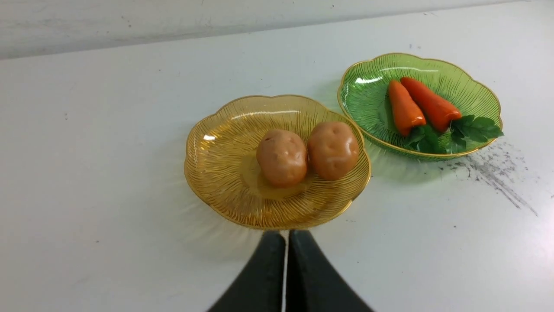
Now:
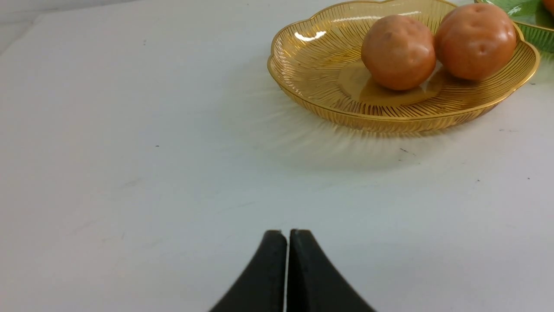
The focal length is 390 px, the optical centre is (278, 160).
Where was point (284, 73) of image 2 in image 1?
[195, 173]
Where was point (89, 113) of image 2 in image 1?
[27, 209]
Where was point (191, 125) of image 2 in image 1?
[122, 220]
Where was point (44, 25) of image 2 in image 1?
out of view
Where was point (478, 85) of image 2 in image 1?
[336, 180]
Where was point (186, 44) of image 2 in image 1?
[106, 121]
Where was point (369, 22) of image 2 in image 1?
[263, 117]
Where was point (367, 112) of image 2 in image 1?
[259, 206]
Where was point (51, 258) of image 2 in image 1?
out of view
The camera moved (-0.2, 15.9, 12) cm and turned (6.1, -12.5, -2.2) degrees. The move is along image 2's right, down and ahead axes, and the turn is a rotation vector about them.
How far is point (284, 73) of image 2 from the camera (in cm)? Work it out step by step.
Same point in image 1: (195, 173)
Lens distortion: small
With the camera's turn undone = (195, 173) rotated by (-6.1, 12.5, 2.2) degrees = (280, 213)
Parallax in y = 213 - 73 = 140 px
Pixels from centre = 213 - 160 = 53 px
Depth = (focal length × move down - pixels from centre × move ahead) / parallax = (390 × 15.9 - 53 × 12) / 140 = (6201 - 636) / 140 = 5565 / 140 = 39.8 cm
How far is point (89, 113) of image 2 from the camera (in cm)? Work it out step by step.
Same point in image 1: (27, 209)
Lens distortion: small
With the camera's turn undone = (27, 209) rotated by (-6.1, 12.5, 2.2) degrees = (129, 237)
Parallax in y = 237 - 113 = 124 px
Pixels from centre = 237 - 160 = 77 px
Depth = (focal length × move down - pixels from centre × move ahead) / parallax = (390 × 15.9 - 77 × 12) / 124 = (6201 - 924) / 124 = 5277 / 124 = 42.6 cm
